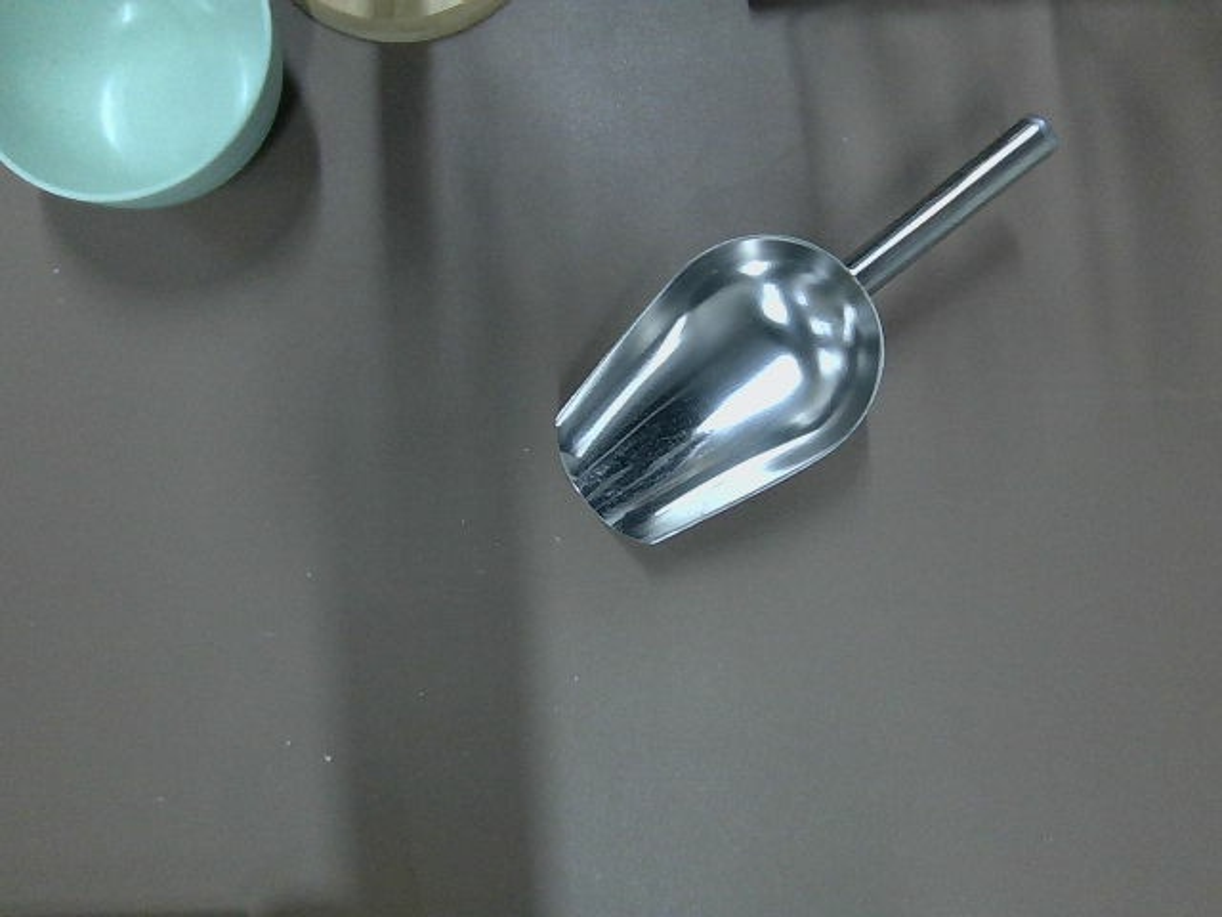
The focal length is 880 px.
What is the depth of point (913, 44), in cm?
40.9
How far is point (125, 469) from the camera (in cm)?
41.0
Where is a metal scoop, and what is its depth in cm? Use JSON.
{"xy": [745, 373], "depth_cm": 37.8}
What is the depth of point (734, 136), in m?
0.41
